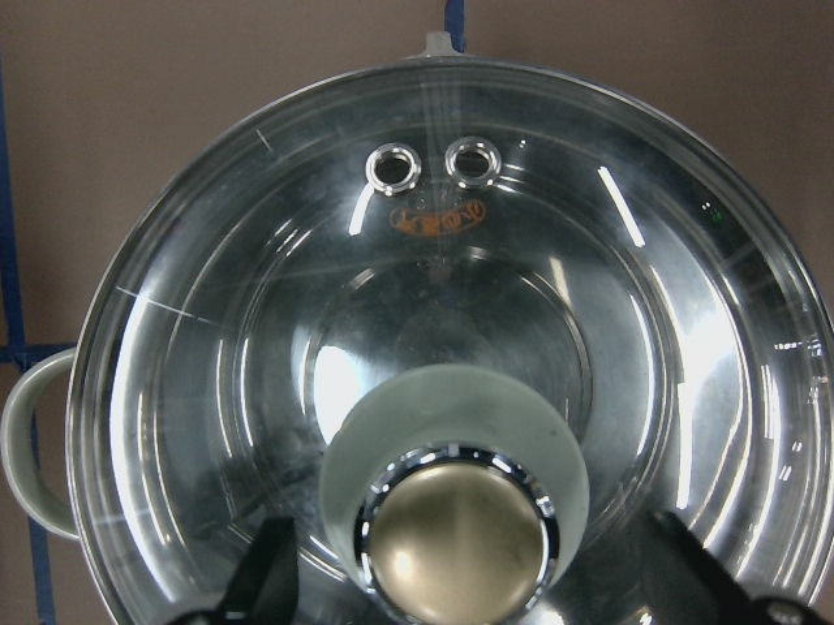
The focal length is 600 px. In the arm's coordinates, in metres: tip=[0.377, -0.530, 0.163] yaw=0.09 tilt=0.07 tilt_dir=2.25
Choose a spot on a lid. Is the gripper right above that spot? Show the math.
Lid: pixel (508, 220)
Spot straight below the gripper: (465, 534)
Error right in the picture ≈ 0.022 m
Error up in the picture ≈ 0.092 m
Picture right, in the arm's axes = (cos(yaw), sin(yaw)) = (cos(0.09), sin(0.09)) = (0.996, 0.090)
Picture up, in the arm's axes = (-sin(yaw), cos(yaw)) = (-0.090, 0.996)
Move = error right * picture right + error up * picture up = 0.022 * (0.996, 0.090) + 0.092 * (-0.090, 0.996) = (0.014, 0.094) m
Target = tip + move = (0.377, -0.530) + (0.014, 0.094) = (0.391, -0.436) m
Length of the move = sqrt(0.014^2 + 0.094^2) = 0.095 m
Lined up (within 0.02 m)? 0.095 >= 0.02, so no
